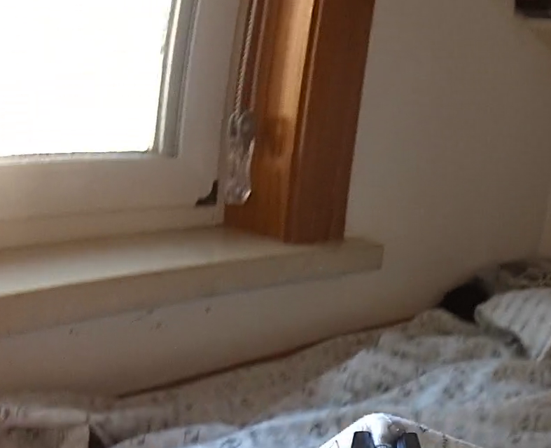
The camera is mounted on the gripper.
deeper of the spot at (208,127) and the spot at (437,369): spot at (208,127)
viewer distance to the spot at (540,102) (cm): 82.3
distance the spot at (540,102) to the spot at (209,130) (cm): 60.0
lens-to-spot at (367,318) distance (cm): 61.3
spatial distance the spot at (424,330) to the spot at (367,318) (cm): 7.3
Euclidean the spot at (437,369)–the spot at (508,305) (cm): 15.6
the spot at (209,130) camera depth (cm): 54.3
